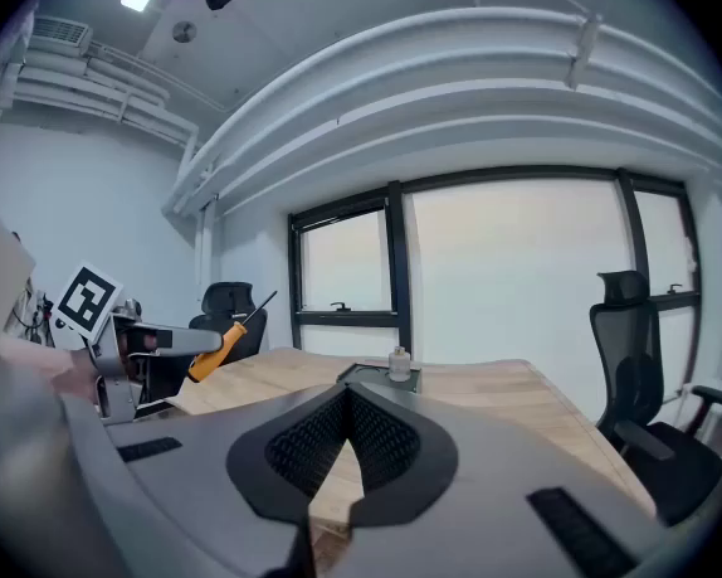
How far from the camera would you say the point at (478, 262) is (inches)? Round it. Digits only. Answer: 40
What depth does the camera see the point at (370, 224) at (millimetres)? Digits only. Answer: 1270
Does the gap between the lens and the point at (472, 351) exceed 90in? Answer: no
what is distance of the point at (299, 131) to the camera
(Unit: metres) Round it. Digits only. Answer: 0.81
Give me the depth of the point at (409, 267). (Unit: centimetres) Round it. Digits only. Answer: 113
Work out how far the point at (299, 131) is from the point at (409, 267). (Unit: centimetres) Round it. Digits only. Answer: 99
